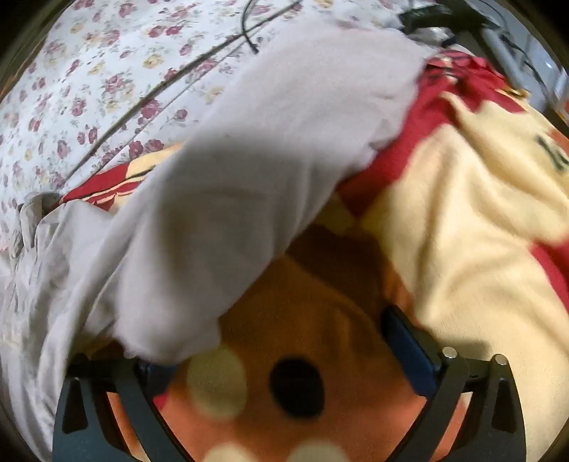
<question>Does the spot at pixel (338, 336) appear closer to the camera than the spot at pixel (297, 251) in this picture?
A. No
B. Yes</question>
<answer>B.</answer>
<question>Does the spot at pixel (247, 351) appear closer to the camera than the spot at pixel (110, 152) in this picture?
A. No
B. Yes</question>
<answer>B.</answer>
<question>Does the spot at pixel (314, 238) appear closer to the camera than the spot at pixel (133, 177) in this picture?
A. Yes
B. No</question>
<answer>A.</answer>
<question>From this vantage point, how far off is the spot at pixel (392, 285)?
A. 0.158 m
B. 0.108 m
C. 0.233 m</question>
<answer>B.</answer>
<question>How far are the spot at pixel (297, 251) and the spot at pixel (338, 336) from each other?
A. 0.097 m
B. 0.053 m
C. 0.029 m</question>
<answer>B.</answer>
